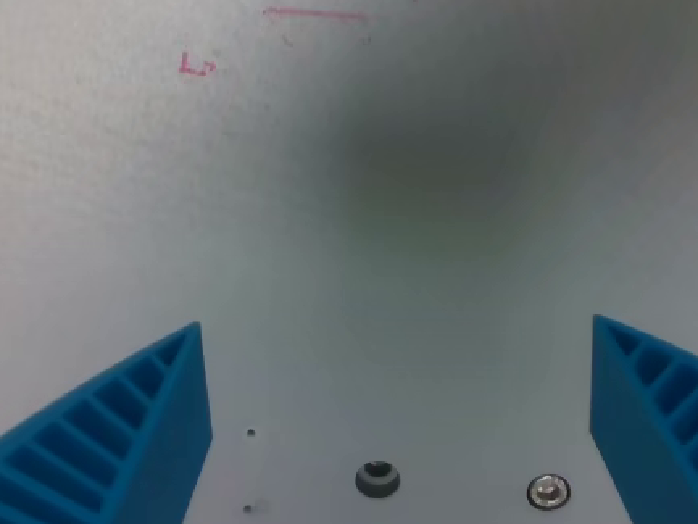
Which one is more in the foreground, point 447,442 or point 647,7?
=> Point 647,7
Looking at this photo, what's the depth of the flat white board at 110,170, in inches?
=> 13.0 in
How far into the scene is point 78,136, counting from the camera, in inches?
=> 12.9 in
